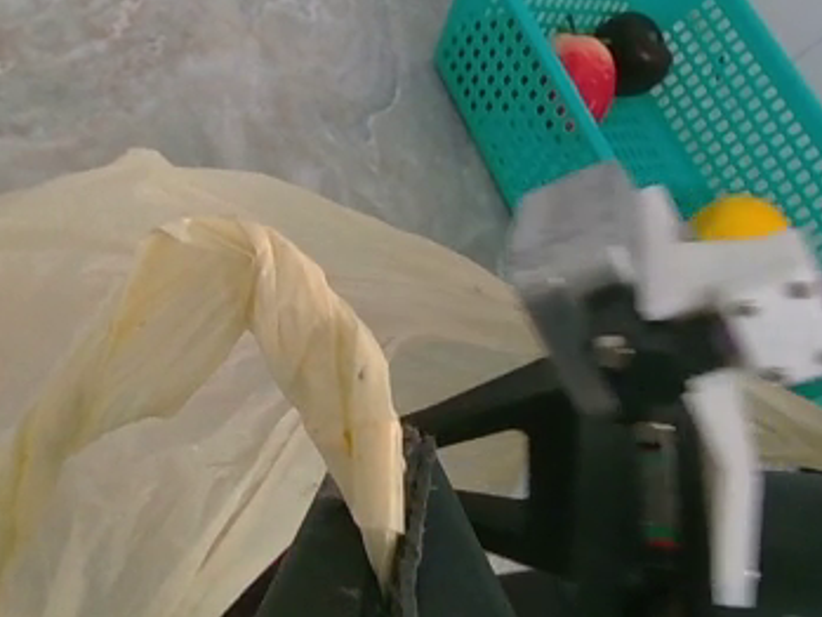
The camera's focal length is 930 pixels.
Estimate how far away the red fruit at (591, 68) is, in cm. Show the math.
True size ≈ 5.6 cm
Edge pixels: (572, 34), (612, 104)
Apparent size = √((612 − 572)² + (104 − 34)²) = 81 px
Distance = focal length × true size / apparent size = 930 × 5.6 / 81 = 64.3 cm
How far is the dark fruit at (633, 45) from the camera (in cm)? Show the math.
True size ≈ 5.9 cm
Edge pixels: (622, 15), (649, 90)
Apparent size = √((649 − 622)² + (90 − 15)²) = 80 px
Distance = focal length × true size / apparent size = 930 × 5.9 / 80 = 68.6 cm
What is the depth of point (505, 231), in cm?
56.9
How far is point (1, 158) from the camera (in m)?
0.428
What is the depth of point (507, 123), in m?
0.562
